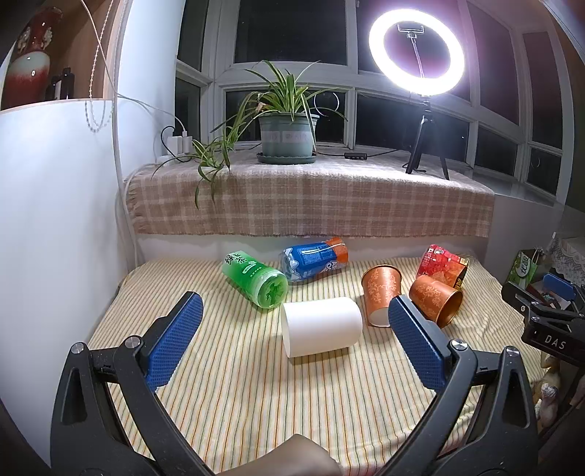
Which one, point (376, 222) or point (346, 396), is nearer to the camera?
point (346, 396)

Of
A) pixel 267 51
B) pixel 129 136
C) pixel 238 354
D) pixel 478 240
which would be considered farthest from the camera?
pixel 267 51

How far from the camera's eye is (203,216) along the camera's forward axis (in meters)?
0.441

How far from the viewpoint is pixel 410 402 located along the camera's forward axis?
0.189m

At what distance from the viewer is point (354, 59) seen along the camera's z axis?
2.861 feet

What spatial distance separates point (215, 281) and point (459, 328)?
0.463m

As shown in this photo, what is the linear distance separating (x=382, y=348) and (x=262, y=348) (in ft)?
0.566

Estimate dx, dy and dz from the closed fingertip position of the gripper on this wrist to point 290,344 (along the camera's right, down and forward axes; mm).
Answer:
(-3, 94, 107)

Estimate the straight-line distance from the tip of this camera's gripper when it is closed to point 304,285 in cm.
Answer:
29.5

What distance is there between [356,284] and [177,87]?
92.4 centimetres

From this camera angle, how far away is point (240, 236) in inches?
18.41

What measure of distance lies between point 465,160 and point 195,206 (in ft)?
5.089

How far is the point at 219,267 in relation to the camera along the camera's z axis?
46.2cm

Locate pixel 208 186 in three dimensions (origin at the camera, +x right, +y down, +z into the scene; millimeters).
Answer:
(-167, -89, 416)

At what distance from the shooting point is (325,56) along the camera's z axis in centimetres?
89.9

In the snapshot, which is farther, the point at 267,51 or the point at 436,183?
the point at 267,51

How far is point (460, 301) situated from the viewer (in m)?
0.294

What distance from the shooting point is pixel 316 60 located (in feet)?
2.995

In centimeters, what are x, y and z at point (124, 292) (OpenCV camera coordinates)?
(-34.4, 12.2, 35.5)

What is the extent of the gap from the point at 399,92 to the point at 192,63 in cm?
107.4

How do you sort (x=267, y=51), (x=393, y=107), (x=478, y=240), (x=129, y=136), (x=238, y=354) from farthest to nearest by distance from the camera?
(x=393, y=107), (x=267, y=51), (x=478, y=240), (x=129, y=136), (x=238, y=354)

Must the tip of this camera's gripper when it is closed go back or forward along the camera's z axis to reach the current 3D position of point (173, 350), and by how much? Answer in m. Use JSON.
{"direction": "back", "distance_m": 0.057}

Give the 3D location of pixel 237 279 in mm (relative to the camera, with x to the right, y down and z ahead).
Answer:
(-93, 80, 364)

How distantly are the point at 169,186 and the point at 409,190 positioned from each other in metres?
0.503

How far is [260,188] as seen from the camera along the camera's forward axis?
42.2cm

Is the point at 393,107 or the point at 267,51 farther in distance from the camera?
the point at 393,107

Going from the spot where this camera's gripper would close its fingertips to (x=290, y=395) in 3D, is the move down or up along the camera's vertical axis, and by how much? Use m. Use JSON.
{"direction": "down", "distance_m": 0.159}
